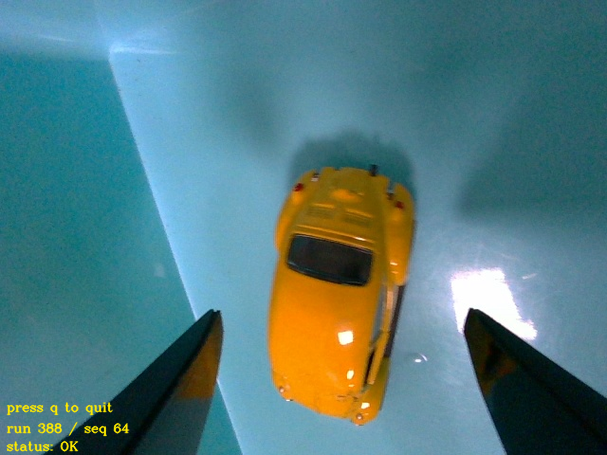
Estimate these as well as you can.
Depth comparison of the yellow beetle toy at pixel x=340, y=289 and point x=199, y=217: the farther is point x=199, y=217.
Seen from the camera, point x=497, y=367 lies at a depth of 87 millimetres.
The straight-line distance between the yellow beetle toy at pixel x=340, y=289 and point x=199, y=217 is 95 millimetres.
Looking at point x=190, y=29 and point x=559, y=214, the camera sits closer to point x=559, y=214.
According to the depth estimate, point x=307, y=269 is 117 millimetres from the camera.
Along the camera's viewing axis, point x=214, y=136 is 162 millimetres out.
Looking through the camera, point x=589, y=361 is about 132 millimetres away.
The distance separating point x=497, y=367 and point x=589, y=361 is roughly 73 millimetres.
